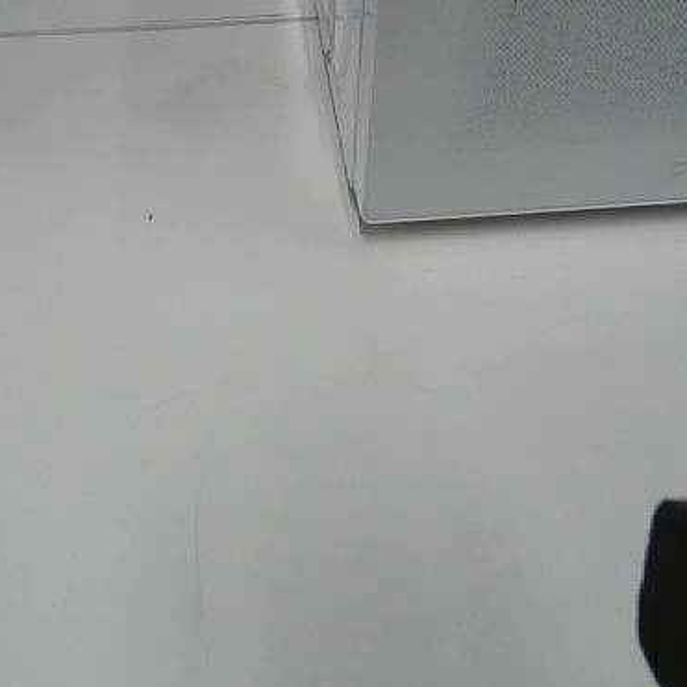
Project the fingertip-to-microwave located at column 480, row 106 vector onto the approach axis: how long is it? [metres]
0.395 m ahead.
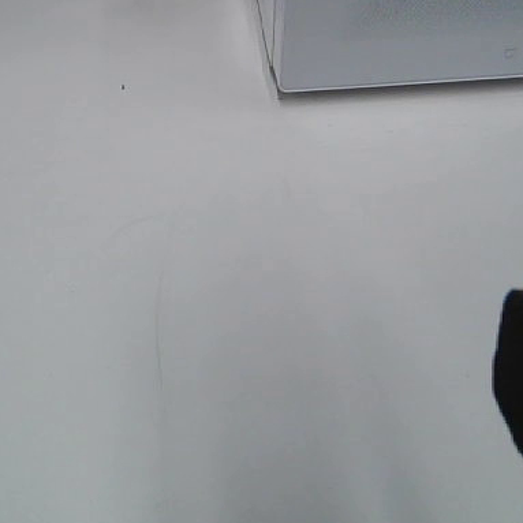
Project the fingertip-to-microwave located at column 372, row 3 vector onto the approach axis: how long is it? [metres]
0.388 m ahead.
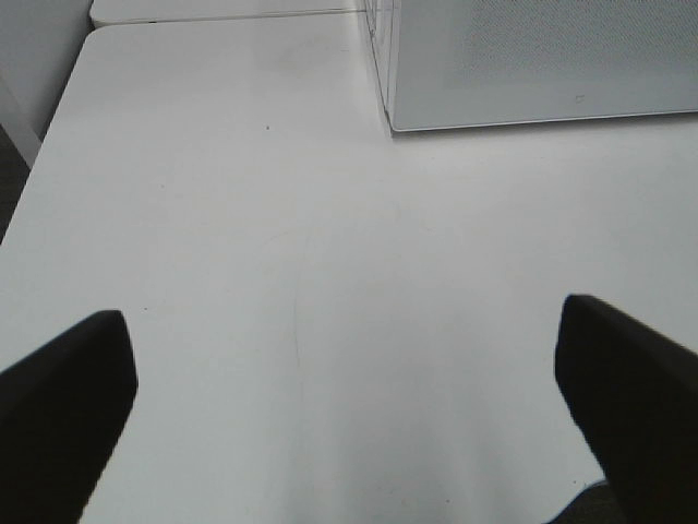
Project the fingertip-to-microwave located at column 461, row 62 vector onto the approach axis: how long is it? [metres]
0.395 m ahead.
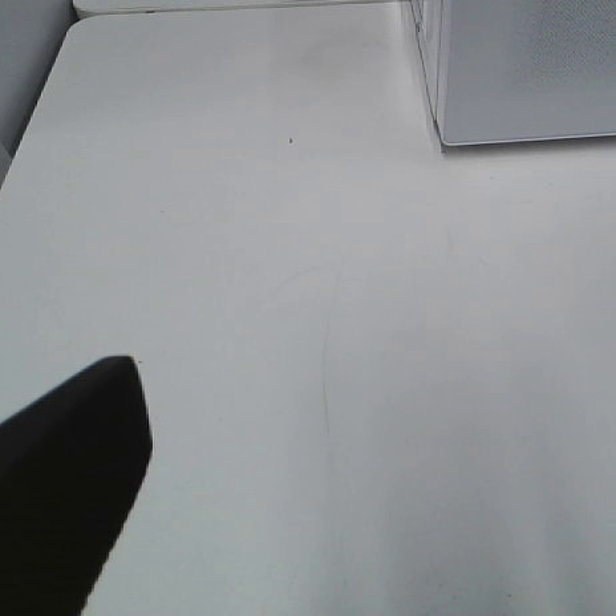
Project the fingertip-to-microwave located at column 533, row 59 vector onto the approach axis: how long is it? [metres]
0.388 m ahead.
